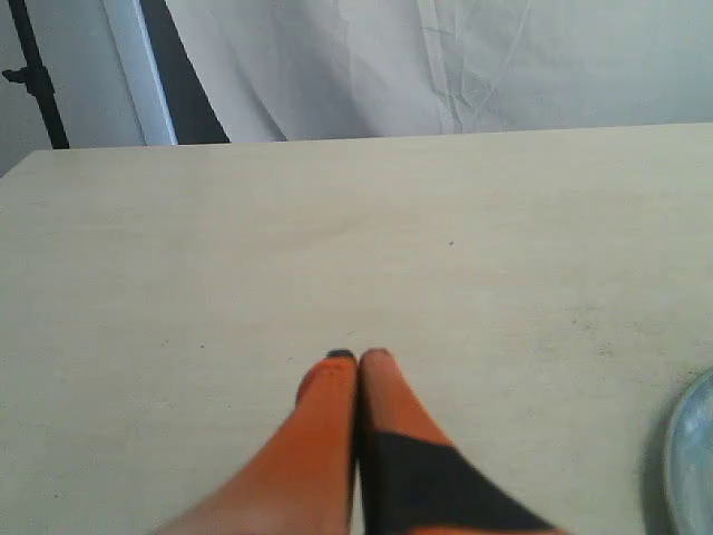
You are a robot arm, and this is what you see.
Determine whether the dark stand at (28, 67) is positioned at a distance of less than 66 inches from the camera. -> Yes
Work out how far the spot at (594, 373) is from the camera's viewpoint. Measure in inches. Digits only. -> 14.1
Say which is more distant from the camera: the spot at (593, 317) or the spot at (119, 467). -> spot at (593, 317)
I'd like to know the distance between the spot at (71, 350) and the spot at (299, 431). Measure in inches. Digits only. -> 14.7
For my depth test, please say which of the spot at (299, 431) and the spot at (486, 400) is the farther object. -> spot at (486, 400)
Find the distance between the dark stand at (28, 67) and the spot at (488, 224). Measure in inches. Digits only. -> 26.2
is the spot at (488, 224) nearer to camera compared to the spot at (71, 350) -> No
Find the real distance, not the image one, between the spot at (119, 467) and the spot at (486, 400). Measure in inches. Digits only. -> 8.6
